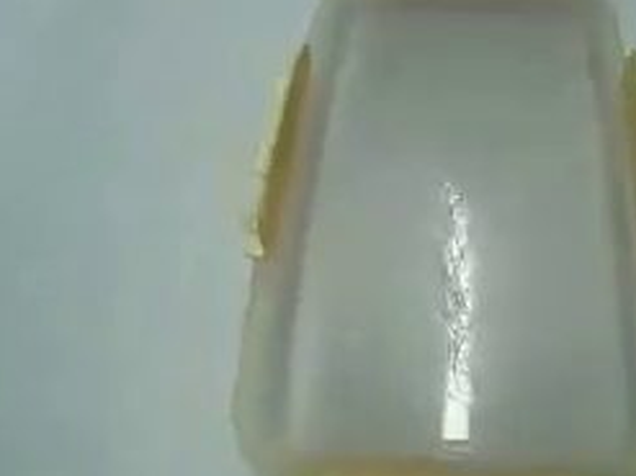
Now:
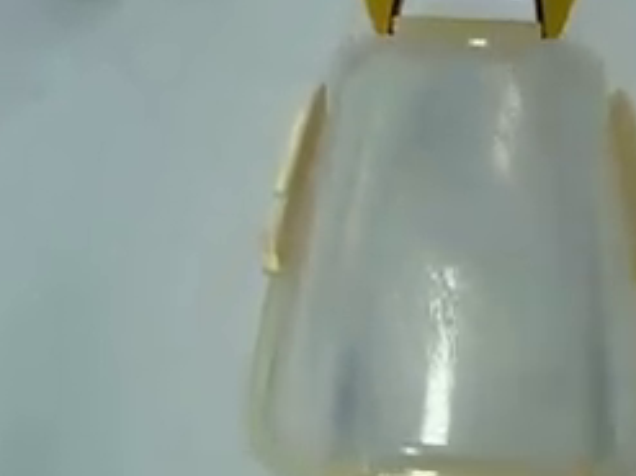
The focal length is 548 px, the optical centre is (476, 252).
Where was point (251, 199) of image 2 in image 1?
out of view
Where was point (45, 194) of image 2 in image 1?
out of view
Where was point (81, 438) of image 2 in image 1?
[105, 21]
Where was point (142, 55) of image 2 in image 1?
out of view
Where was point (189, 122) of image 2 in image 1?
out of view
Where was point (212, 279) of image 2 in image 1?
out of view
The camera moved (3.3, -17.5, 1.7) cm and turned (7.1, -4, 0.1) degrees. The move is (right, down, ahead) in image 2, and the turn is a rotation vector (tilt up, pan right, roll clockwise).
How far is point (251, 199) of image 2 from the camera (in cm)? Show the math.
Match in image 1: out of view, so can't triangulate
Depth: about 27.6 cm
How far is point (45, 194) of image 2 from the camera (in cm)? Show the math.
Match in image 1: out of view, so can't triangulate
Depth: about 29.3 cm
